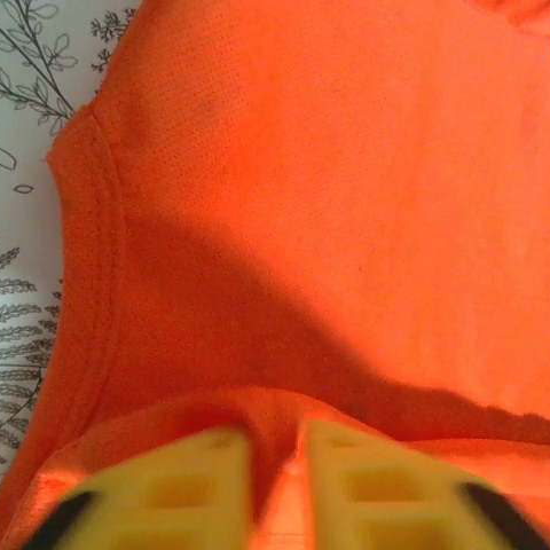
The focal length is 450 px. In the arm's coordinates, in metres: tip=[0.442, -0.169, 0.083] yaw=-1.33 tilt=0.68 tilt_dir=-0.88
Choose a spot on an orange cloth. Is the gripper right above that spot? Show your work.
Orange cloth: at (360, 206)
Going straight down, the gripper lands at: (171, 363)
Gap right in the image ≈ 0.081 m
Gap up in the image ≈ 0.046 m
Image right, in the arm's axes = (cos(yaw), sin(yaw)) = (cos(-1.33), sin(-1.33)) = (0.238, -0.971)
Image up, in the arm's axes = (-sin(yaw), cos(yaw)) = (0.971, 0.238)
Move = gap right × image right + gap up × image up = 0.081 × (0.238, -0.971) + 0.046 × (0.971, 0.238) = (0.064, -0.068) m
Target = tip + move = (0.442, -0.169) + (0.064, -0.068) = (0.506, -0.237) m
Length of the move = √(0.064² + (-0.068)²) = 0.093 m
Lined up (within 0.02 m)? 0.093 ≥ 0.02, so no
